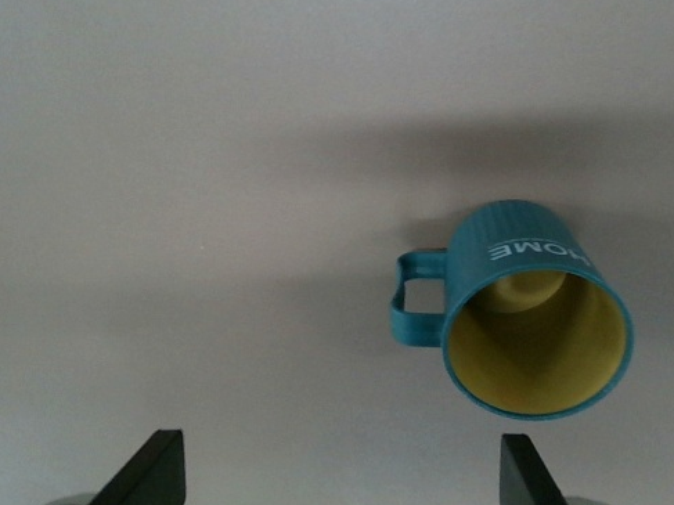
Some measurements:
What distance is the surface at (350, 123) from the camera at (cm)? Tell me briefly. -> Depth: 29.7 cm.
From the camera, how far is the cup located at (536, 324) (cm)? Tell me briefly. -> About 31.0 cm from the camera.
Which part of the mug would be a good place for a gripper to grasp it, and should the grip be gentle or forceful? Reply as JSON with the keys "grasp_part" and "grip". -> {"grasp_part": "handle", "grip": "gentle"}
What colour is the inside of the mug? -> Yellow
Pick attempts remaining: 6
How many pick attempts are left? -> 6 attempts
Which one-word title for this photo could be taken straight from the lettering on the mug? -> Home
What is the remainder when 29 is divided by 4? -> The remainder is 1.
